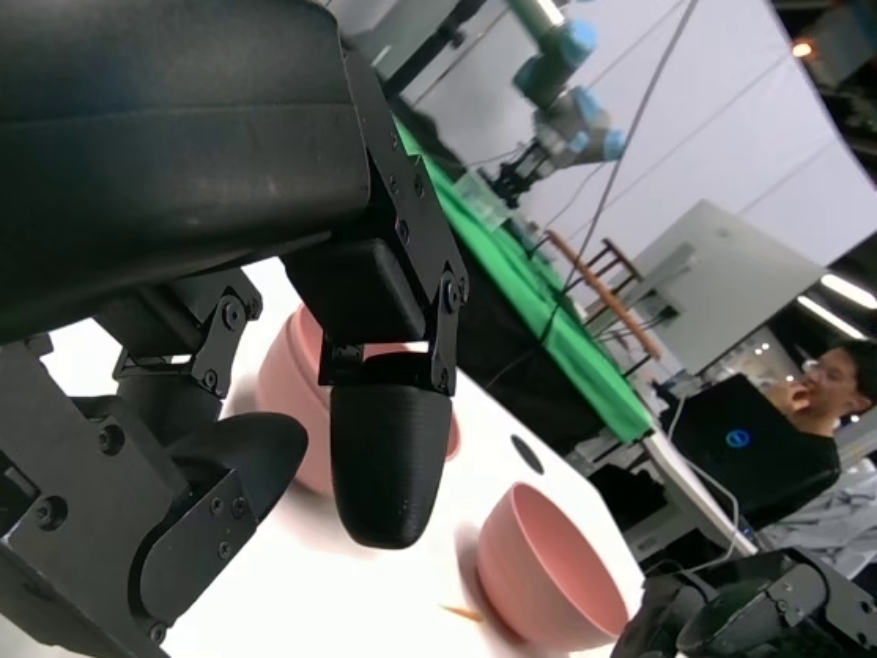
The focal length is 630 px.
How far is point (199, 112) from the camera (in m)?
0.07
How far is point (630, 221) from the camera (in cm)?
233.0
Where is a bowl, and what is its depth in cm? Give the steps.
Position in the image: (550, 586)
Edges: (488, 517), (603, 644)
Size in pixels = √((603 − 488)² + (644 − 517)²) = 171 px
Real size ≈ 10.0 cm
Distance from the camera = focal length × real size ÷ size in pixels = 630 × 10.0 ÷ 171 = 36.8 cm
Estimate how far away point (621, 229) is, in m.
2.34
